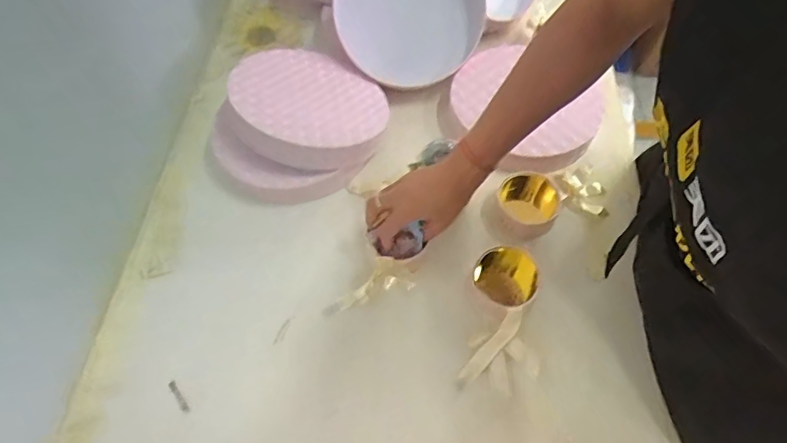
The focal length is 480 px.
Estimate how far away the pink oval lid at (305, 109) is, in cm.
68.8
